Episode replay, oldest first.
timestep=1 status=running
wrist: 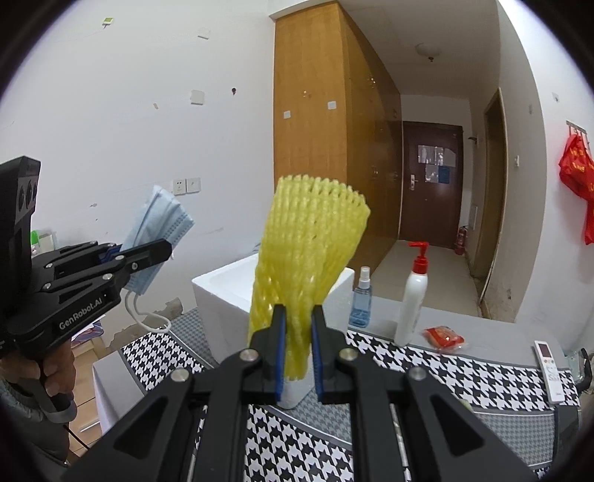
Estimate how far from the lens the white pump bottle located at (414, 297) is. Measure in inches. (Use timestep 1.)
13.4 inches, roughly.
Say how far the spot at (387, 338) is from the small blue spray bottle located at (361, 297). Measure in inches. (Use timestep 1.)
4.0 inches or so.
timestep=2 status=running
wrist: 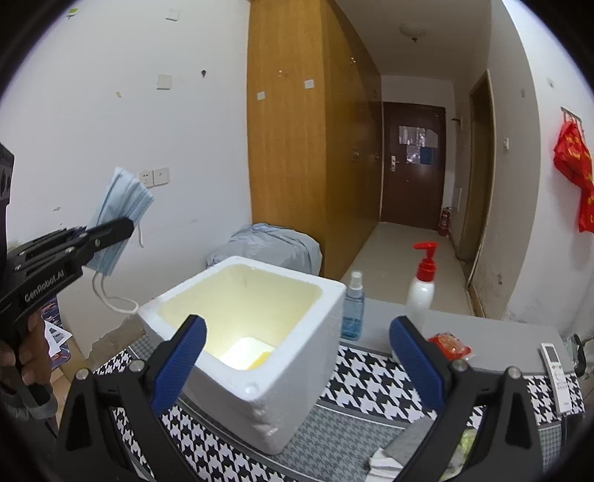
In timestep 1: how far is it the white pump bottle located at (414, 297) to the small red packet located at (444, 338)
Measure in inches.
The distance is about 4.8 inches.
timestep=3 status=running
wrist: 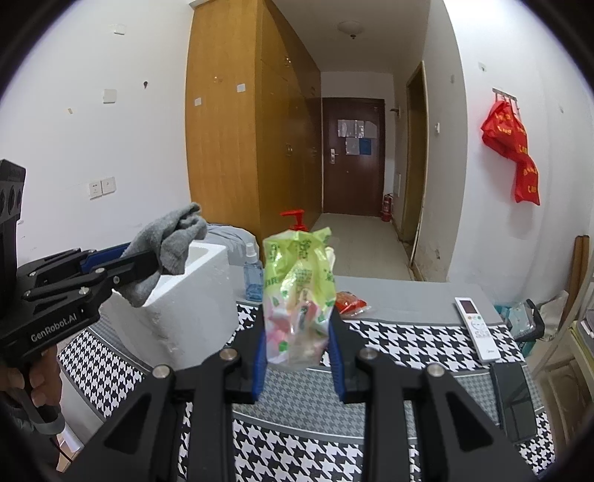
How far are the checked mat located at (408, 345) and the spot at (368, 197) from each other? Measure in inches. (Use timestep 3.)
140.8 inches
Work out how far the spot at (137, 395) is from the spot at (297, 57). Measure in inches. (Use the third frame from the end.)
Around 77.0 inches.
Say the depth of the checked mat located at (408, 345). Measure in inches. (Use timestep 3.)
The depth is 13.1 inches.
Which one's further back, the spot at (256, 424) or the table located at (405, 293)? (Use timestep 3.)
The table located at (405, 293) is further away.
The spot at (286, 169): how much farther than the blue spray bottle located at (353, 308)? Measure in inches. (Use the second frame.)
Close to 40.9 inches.
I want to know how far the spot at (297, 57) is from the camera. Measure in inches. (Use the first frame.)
I'd say 48.1 inches.
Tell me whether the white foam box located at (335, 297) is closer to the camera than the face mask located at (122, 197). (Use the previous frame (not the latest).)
no
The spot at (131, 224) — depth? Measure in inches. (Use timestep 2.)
Estimated at 5.9 inches.
